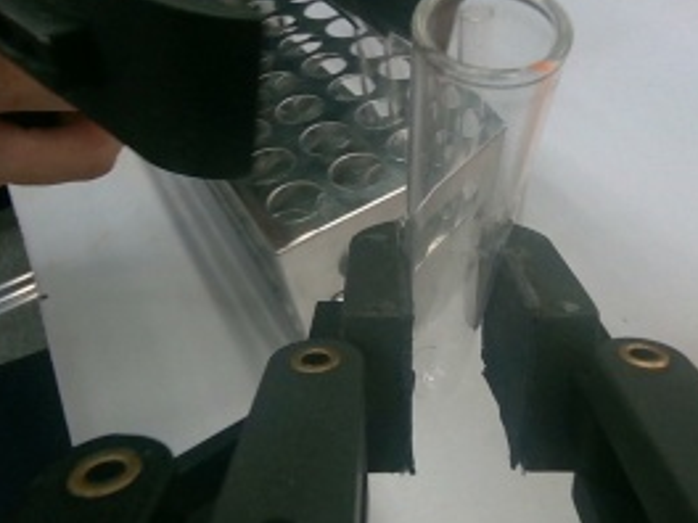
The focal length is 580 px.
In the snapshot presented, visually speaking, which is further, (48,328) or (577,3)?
(577,3)

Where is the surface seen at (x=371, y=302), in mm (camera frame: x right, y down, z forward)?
(3, 6, 80)

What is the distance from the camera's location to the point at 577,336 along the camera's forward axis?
0.245ft

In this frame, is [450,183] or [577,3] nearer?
[450,183]

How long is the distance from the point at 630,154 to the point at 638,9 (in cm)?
16.0

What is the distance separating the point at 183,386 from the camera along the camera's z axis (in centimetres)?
24.3

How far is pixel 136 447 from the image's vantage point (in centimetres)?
6.3

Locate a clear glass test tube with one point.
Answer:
(477, 159)

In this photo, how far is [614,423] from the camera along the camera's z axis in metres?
0.063

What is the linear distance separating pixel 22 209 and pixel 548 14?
34.0 centimetres

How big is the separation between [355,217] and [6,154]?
10.0cm

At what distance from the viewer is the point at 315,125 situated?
21.8 centimetres

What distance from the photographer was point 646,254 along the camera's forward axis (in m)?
0.245

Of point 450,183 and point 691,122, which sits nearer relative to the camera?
point 450,183

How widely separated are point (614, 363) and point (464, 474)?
141 mm

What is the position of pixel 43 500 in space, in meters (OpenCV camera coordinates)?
(-0.029, 0.023, 0.057)

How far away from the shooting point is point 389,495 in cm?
19.6

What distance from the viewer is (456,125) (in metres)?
0.066
